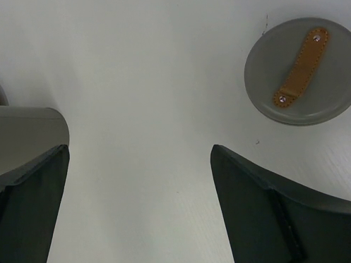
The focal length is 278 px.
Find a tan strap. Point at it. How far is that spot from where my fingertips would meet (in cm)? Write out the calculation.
Where the fingertips would meet: pixel (138, 152), depth ≈ 14.9 cm
Tan strap: pixel (305, 70), depth ≈ 26.2 cm
Forward = object depth - fingertip depth = 26.2 - 14.9 = 11.3 cm
Right of the fingertips ≈ 15.8 cm
Down from the fingertips ≈ -6.3 cm
Total distance = √(forward² + right² + down²) = √(11.3² + 15.8² + (-6.3)²) = 20.4 cm
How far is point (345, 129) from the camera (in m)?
0.268
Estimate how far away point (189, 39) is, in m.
0.352
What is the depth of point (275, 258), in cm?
8.0
